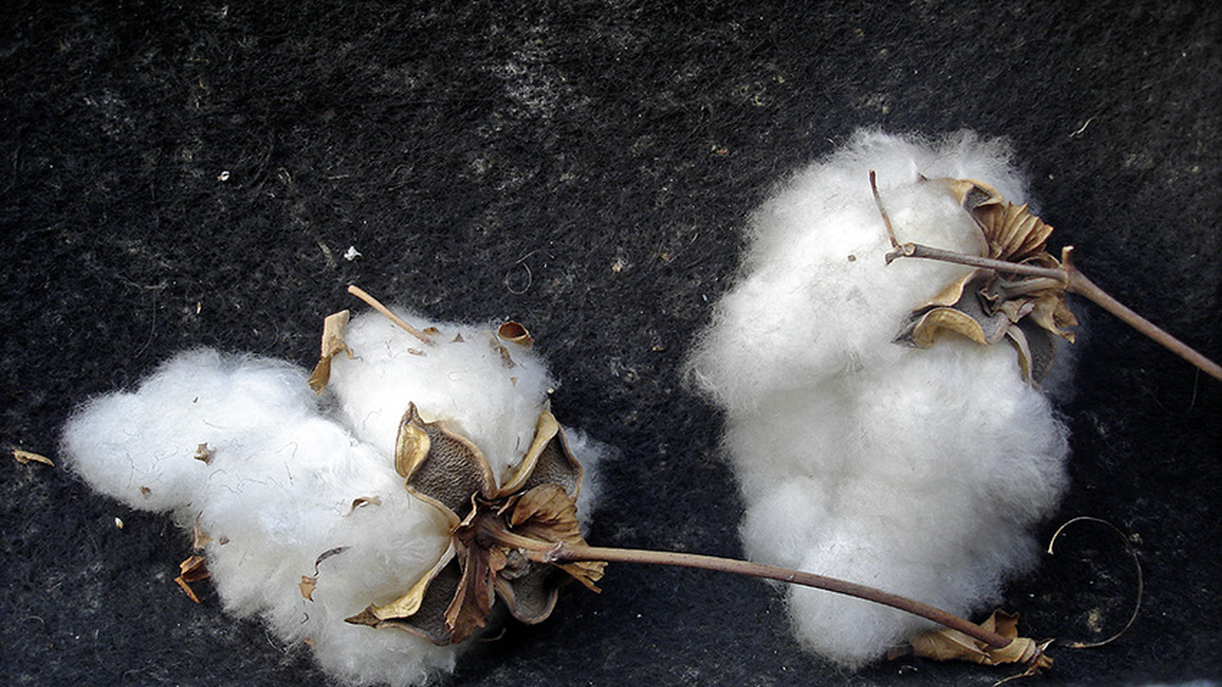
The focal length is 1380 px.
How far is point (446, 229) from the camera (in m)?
0.31
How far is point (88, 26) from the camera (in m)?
0.28
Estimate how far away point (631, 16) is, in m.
0.29
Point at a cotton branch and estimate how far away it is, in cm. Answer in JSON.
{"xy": [769, 574], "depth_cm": 25.6}
